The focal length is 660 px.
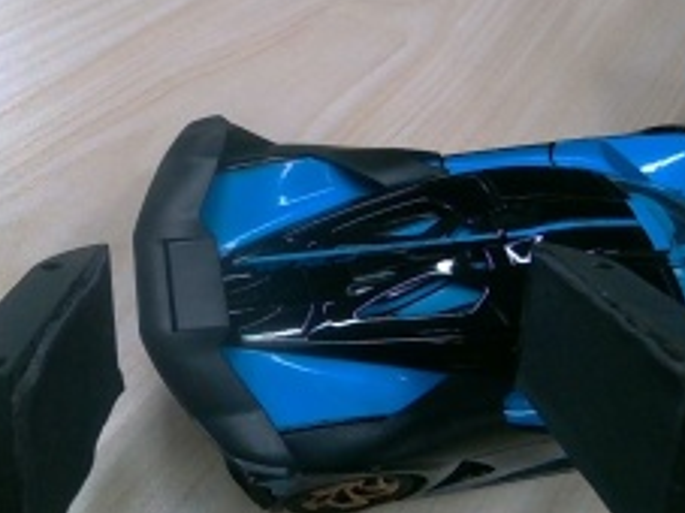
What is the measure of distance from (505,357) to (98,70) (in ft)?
0.431

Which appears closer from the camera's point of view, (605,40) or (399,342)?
(399,342)

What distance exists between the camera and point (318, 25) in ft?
0.666

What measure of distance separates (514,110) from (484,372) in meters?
0.109

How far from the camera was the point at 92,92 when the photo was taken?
168 mm

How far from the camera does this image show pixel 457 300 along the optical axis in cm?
11.3

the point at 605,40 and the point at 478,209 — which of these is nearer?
the point at 478,209

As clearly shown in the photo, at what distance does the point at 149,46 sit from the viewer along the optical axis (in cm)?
18.3

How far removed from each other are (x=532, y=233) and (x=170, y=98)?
0.105 m

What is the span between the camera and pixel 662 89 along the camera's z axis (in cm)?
21.4

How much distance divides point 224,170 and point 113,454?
0.056 meters

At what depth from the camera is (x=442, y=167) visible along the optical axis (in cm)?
13.2

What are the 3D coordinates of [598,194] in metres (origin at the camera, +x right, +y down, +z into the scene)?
(0.048, -0.012, 0.132)

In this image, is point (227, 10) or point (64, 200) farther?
point (227, 10)

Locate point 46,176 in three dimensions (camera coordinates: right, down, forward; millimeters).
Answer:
(-71, -19, 149)

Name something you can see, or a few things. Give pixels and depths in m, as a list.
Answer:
- car (369, 324): 0.108 m

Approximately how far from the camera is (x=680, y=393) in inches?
2.57

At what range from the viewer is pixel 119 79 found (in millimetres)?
173
